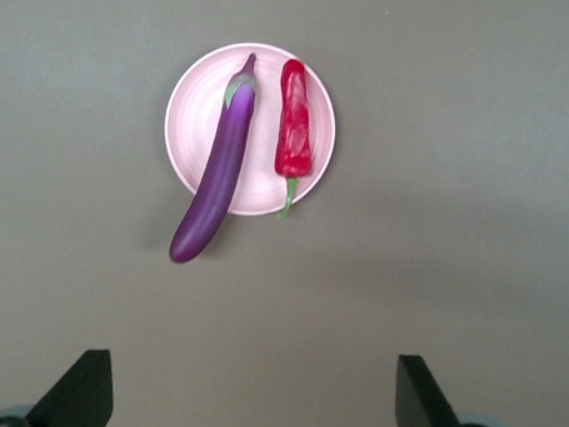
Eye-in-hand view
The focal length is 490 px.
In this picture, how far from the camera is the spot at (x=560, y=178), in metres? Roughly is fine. 0.60 metres, roughly.
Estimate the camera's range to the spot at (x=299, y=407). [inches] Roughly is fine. Approximately 25 inches.
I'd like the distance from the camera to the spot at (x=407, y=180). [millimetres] 601 millimetres, roughly.
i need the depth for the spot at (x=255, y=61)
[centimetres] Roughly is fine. Depth: 57 centimetres.
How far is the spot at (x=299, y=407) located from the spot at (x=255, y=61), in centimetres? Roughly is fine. It comes to 44 centimetres.
